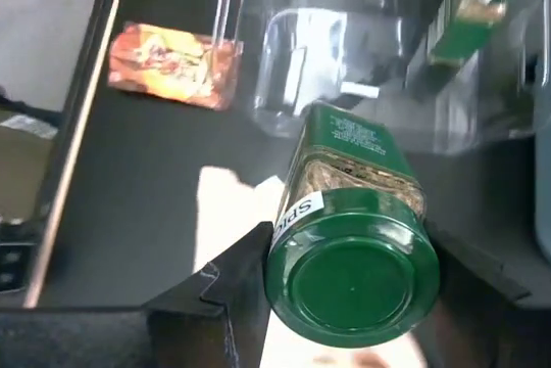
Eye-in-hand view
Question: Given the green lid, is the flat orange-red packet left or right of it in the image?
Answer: Left

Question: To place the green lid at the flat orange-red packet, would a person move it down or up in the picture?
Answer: Up

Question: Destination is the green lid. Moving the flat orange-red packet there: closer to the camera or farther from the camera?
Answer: Closer

